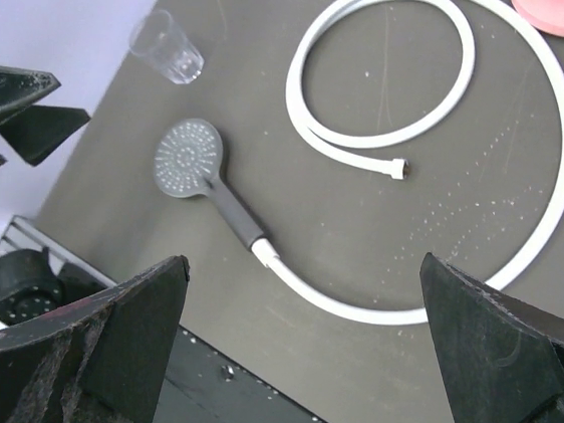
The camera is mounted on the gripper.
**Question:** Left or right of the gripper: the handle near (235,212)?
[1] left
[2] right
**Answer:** [1]

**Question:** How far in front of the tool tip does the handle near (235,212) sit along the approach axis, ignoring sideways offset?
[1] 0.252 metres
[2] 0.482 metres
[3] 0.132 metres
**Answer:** [1]

